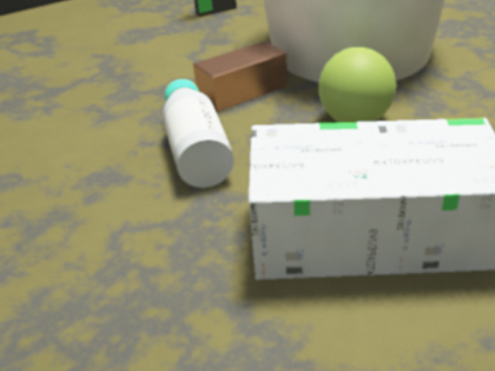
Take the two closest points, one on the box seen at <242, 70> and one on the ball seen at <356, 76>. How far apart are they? Around 2.3 in
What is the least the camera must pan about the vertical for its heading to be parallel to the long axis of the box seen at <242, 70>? Around 59°
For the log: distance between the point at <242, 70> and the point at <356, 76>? Around 4.7 in
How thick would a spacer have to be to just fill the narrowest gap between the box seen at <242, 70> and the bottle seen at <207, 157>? Around 0.5 in
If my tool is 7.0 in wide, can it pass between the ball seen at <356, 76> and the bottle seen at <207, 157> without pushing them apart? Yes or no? No
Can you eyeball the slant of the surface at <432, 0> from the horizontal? Around 86°
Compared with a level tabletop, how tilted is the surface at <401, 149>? Around 0°
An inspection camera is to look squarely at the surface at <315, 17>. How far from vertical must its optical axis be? Around 86°
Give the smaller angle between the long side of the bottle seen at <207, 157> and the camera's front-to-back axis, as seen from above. Around 11°
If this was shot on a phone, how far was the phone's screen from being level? Around 54°
